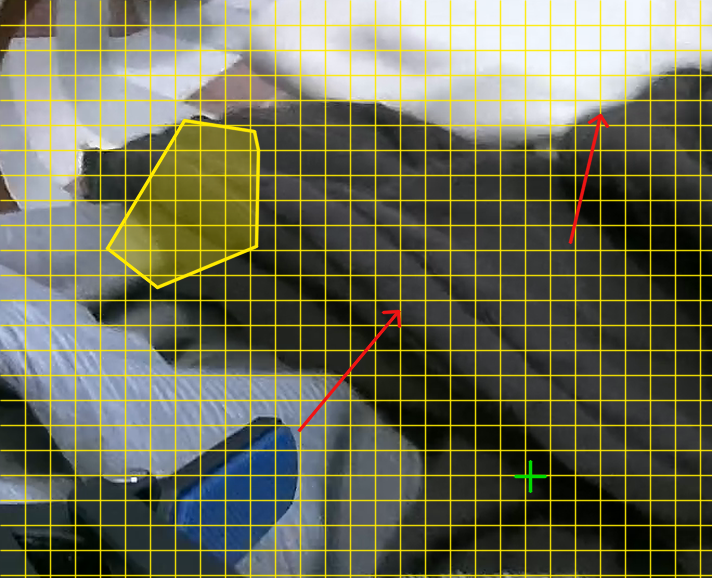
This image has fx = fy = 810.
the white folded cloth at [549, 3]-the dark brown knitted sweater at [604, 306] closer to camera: The dark brown knitted sweater.
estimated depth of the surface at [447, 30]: 488 millimeters.
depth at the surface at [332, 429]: 282 millimeters.
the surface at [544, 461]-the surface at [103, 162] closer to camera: The surface at [544, 461].
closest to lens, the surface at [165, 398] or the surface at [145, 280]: The surface at [165, 398].
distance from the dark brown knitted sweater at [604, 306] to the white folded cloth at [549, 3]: 277 millimeters.
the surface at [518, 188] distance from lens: 340 millimeters.
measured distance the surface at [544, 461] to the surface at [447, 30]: 310 millimeters.
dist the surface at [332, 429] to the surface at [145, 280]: 149 millimeters.
